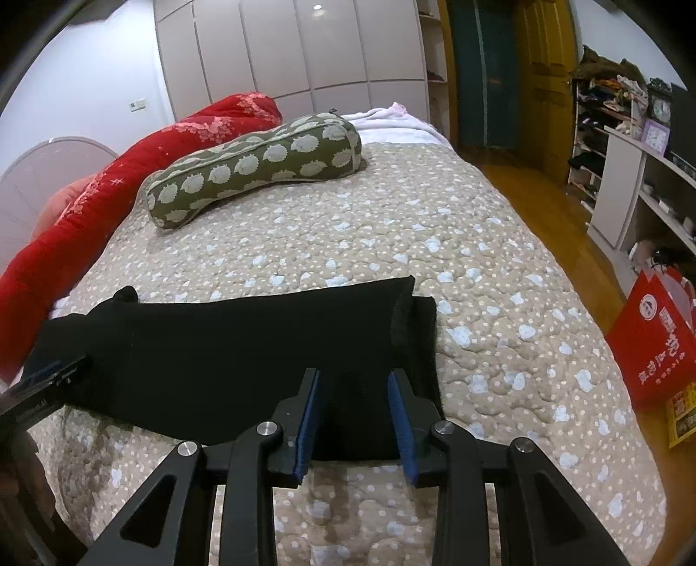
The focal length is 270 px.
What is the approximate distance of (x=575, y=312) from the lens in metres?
0.162

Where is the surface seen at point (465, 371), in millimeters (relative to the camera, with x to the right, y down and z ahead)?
(70, 38, 151)

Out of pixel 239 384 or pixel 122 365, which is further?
pixel 122 365

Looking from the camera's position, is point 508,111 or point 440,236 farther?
point 508,111

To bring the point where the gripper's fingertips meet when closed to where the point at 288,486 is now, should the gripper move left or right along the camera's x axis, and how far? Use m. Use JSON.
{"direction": "left", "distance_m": 0.019}

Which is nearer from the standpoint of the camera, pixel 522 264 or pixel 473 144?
pixel 522 264

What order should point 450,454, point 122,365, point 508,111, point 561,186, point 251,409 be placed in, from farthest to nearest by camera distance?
point 508,111, point 561,186, point 122,365, point 251,409, point 450,454

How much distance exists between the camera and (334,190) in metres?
0.366

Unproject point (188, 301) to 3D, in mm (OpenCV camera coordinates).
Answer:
(-164, -7, 237)

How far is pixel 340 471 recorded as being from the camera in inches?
4.71

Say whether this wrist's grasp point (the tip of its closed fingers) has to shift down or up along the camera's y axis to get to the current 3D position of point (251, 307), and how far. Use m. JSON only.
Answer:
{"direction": "up", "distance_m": 0.037}

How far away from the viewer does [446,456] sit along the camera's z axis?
0.218ft

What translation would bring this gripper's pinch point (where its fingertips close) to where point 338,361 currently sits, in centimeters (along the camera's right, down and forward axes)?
(-0.7, -0.8, 1.4)

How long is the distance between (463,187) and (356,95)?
1859 millimetres

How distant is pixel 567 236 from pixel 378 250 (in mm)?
1501

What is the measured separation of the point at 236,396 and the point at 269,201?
322mm

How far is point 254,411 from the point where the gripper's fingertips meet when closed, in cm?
6.0

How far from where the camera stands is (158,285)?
273 millimetres

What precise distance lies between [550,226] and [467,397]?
5.200 feet

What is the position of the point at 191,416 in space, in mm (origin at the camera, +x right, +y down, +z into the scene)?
(-101, 69, 140)

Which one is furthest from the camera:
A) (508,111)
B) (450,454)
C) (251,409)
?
(508,111)

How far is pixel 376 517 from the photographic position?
0.330 ft

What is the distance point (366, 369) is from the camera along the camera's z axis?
0.451ft

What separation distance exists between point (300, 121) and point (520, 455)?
55.7cm

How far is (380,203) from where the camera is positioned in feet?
1.002

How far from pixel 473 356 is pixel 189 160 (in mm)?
556

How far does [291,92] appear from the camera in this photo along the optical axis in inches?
59.39
